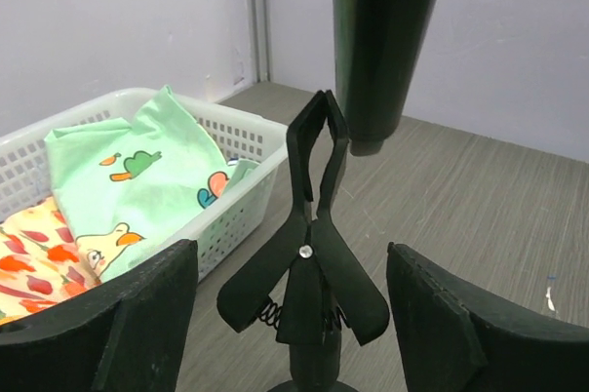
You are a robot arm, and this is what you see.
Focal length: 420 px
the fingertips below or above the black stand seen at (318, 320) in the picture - above
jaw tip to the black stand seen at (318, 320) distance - 33mm
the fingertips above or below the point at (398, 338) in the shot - above
